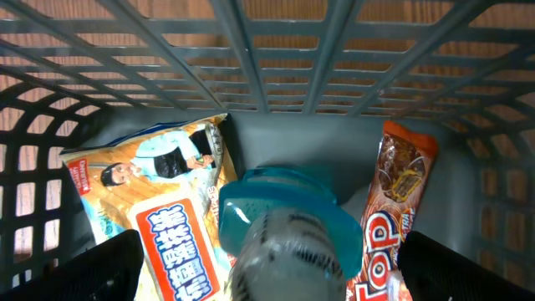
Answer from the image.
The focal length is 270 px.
The distance from the camera to the packet at (410, 149) comes out to 8.8 inches.
Relative to my fingers, the packet at (410, 149) is on my right.
